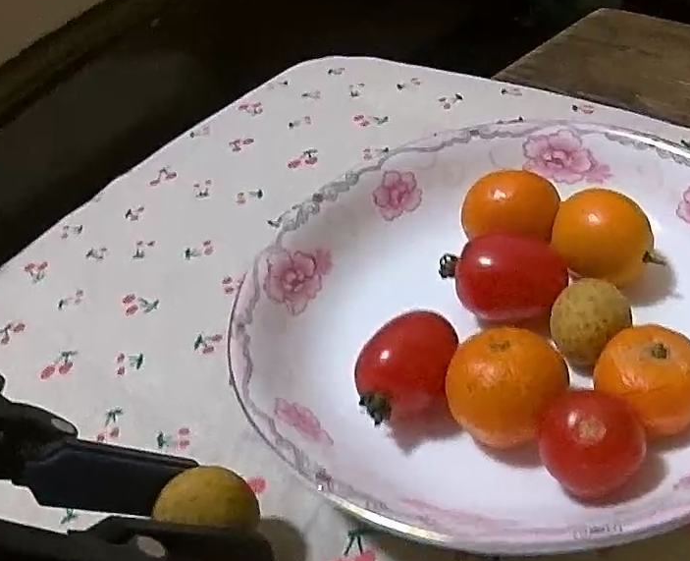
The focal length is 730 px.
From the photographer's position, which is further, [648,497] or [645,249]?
[645,249]

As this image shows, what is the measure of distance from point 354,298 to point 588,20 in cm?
32.0

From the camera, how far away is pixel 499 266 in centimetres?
22.8

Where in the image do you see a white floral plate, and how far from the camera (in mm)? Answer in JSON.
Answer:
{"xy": [290, 395], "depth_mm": 218}

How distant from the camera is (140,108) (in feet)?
1.488

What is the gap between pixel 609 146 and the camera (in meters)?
0.268

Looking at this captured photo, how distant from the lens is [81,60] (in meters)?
0.417

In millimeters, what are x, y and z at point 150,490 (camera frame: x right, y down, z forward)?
(-55, 56, 192)

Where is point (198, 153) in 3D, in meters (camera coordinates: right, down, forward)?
(-0.080, -0.072, 0.397)

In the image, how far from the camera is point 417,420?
217mm

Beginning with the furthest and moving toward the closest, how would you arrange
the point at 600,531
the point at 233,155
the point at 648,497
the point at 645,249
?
the point at 233,155, the point at 645,249, the point at 648,497, the point at 600,531

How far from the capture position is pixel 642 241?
8.91 inches

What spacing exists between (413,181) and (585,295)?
0.096 metres

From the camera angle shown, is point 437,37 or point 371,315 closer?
point 371,315

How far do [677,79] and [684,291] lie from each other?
0.208m

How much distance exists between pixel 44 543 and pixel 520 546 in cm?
10.0

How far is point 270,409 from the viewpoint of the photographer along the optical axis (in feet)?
0.671

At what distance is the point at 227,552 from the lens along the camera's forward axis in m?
0.169
